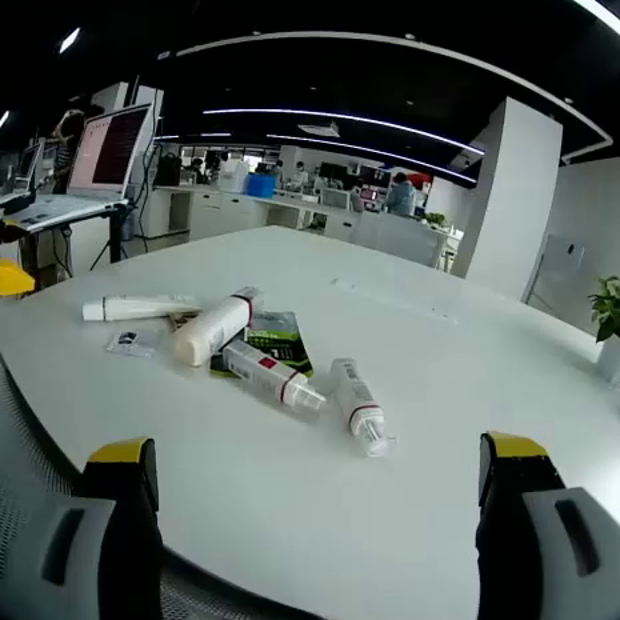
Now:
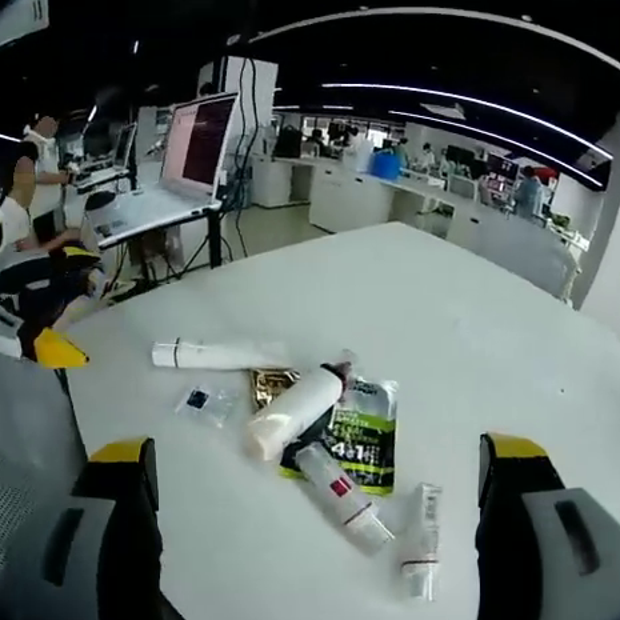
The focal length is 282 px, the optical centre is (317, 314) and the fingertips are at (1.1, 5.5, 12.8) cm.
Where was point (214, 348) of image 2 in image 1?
[135, 301]
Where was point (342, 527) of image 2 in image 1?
[278, 405]
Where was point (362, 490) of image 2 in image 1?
[286, 366]
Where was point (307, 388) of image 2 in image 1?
[222, 308]
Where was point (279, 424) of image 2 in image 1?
[205, 329]
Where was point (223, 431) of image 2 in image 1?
[154, 356]
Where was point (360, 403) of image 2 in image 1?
[266, 326]
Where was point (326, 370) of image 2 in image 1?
[235, 297]
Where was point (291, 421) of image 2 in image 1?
[215, 326]
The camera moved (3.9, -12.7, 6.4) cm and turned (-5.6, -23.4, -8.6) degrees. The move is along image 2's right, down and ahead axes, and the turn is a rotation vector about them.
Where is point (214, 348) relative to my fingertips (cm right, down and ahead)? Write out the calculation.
Same point in image 1: (135, 301)
Lens distortion: too large to triangulate
Depth by eye: about 33.8 cm
Right of the camera: about -13.1 cm
Down from the camera: about 4.3 cm
From the fingertips = (right, down, depth) - fingertips = (-13.1, 4.3, 33.8) - (1.1, 5.5, 12.8) = (-14.2, -1.2, 21.0) cm
Would closing now pinch that exact spot? no
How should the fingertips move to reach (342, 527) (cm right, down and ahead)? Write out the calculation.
Same point in image 1: (278, 405)
Lens distortion: too large to triangulate
Depth by eye: about 20.0 cm
Right of the camera: about 2.2 cm
Down from the camera: about 19.2 cm
From the fingertips = (right, down, depth) - fingertips = (2.2, 19.2, 20.0) - (1.1, 5.5, 12.8) = (1.1, 13.7, 7.2) cm
Would closing now pinch that exact spot? no
